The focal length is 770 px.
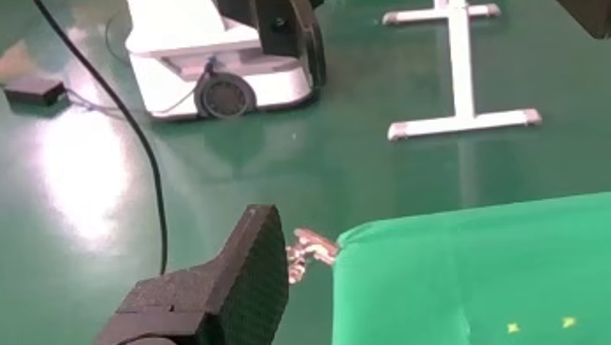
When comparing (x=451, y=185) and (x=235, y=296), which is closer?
(x=235, y=296)

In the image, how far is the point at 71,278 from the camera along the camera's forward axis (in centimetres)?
116.4

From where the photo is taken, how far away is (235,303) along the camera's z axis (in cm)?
12.3

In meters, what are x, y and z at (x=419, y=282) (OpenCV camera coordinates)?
(0.129, 0.124, 0.857)

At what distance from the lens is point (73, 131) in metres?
1.62

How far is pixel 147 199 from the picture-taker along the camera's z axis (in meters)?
1.33

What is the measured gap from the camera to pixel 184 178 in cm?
135.4

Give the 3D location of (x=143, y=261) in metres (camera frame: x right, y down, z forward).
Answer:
(-0.222, 0.127, 1.168)

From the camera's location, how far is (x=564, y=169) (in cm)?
115.8

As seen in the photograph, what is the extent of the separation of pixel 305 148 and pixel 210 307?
1.26m

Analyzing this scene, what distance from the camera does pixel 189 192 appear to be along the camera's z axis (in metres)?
1.31

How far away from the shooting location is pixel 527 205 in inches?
37.24

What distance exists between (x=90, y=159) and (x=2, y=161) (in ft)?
0.55

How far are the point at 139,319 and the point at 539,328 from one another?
2.335ft

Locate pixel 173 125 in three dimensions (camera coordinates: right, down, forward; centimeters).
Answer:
(-23.7, -8.7, 153.6)

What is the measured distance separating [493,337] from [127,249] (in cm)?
63.0

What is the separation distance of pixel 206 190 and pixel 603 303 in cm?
71.4

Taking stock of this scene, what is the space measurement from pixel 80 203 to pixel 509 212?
738mm

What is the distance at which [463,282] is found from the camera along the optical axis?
84.4cm
